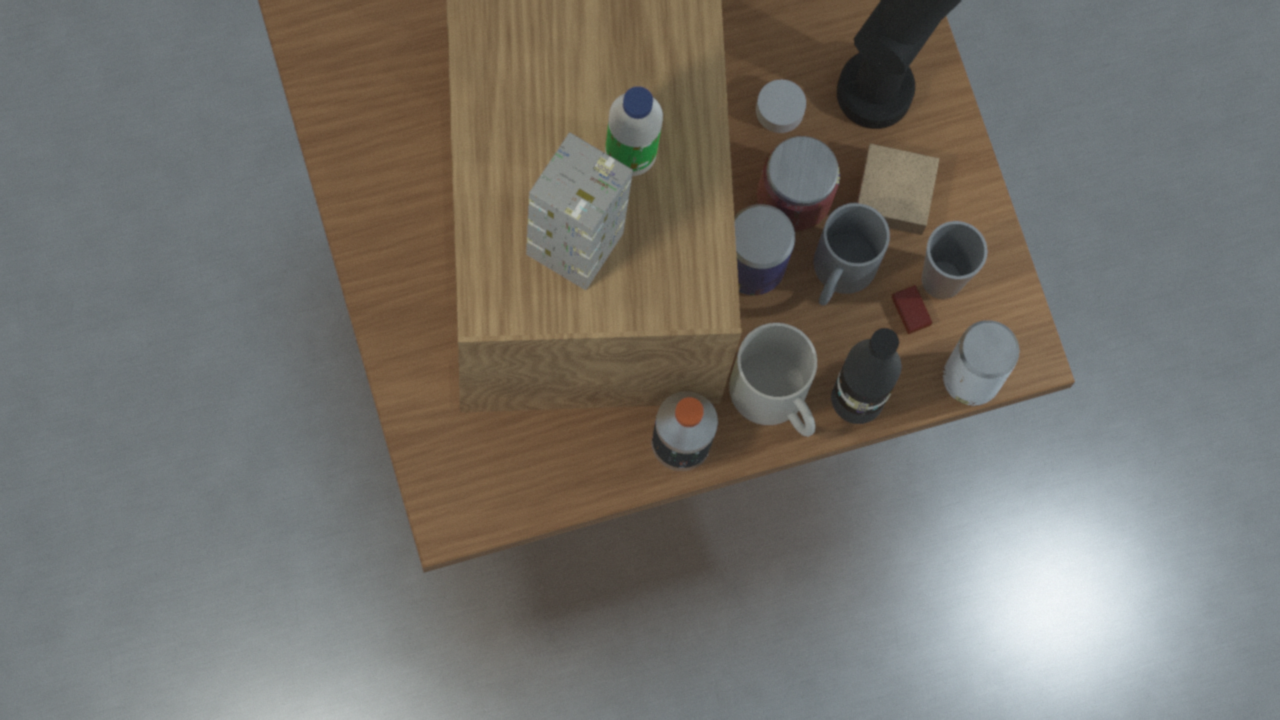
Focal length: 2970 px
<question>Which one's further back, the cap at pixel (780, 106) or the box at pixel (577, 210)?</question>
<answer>cap</answer>
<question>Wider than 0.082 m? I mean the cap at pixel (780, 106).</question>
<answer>No</answer>
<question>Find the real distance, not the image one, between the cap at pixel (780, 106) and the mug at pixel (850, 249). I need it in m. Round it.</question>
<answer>0.2</answer>
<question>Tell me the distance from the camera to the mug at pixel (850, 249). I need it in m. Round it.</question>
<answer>3.4</answer>
